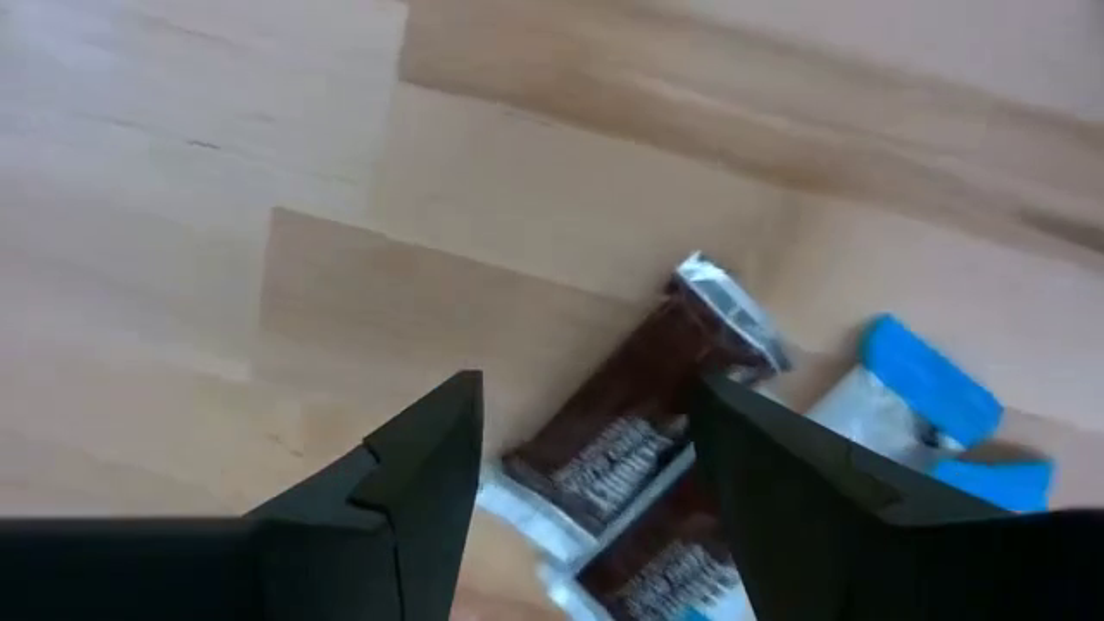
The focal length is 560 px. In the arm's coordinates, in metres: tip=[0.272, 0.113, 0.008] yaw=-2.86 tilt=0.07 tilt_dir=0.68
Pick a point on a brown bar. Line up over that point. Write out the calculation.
Brown bar: at (625, 433)
Spot straight below the gripper: (603, 379)
Offset right in the picture ≈ 0.005 m
Offset up in the picture ≈ -0.011 m
Picture right, in the arm's axes = (cos(yaw), sin(yaw)) = (cos(-2.86), sin(-2.86)) = (-0.961, -0.278)
Picture up, in the arm's axes = (-sin(yaw), cos(yaw)) = (0.278, -0.961)
Move = offset right · picture right + offset up · picture up = 0.005 · (-0.961, -0.278) + (-0.011) · (0.278, -0.961) = (-0.008, 0.009) m
Target = tip + move = (0.272, 0.113) + (-0.008, 0.009) = (0.264, 0.122) m
Length of the move = √((-0.008)² + 0.009²) = 0.012 m
Lined up before the move (within 0.02 m)? 0.012 < 0.02, so yes
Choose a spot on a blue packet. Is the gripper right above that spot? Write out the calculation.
Blue packet: at (927, 392)
Spot straight below the gripper: (603, 379)
Offset right in the picture ≈ 0.067 m
Offset up in the picture ≈ -0.002 m
Picture right, in the arm's axes = (cos(yaw), sin(yaw)) = (cos(-2.86), sin(-2.86)) = (-0.961, -0.278)
Picture up, in the arm's axes = (-sin(yaw), cos(yaw)) = (0.278, -0.961)
Move = offset right · picture right + offset up · picture up = 0.067 · (-0.961, -0.278) + (-0.002) · (0.278, -0.961) = (-0.065, -0.017) m
Target = tip + move = (0.272, 0.113) + (-0.065, -0.017) = (0.207, 0.096) m
Length of the move = √((-0.065)² + (-0.017)²) = 0.067 m
Lined up (within 0.02 m)? 0.067 ≥ 0.02, so no
